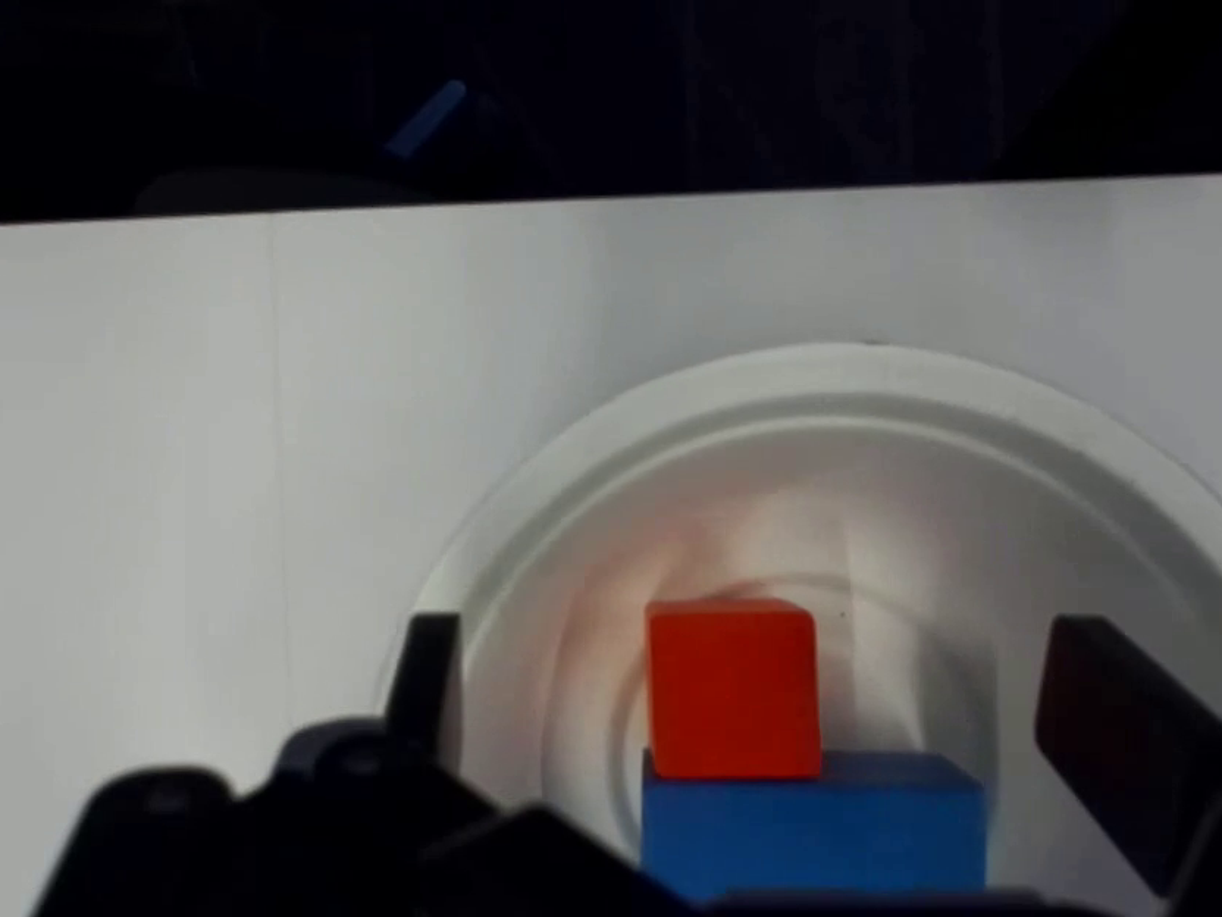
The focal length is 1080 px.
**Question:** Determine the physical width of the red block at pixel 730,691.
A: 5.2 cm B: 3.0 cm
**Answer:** B

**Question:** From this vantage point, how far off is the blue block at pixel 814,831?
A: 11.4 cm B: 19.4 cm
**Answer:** B

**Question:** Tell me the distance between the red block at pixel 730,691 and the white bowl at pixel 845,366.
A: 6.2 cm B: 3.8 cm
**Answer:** A

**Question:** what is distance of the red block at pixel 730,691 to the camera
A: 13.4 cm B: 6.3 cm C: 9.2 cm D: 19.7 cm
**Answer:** D

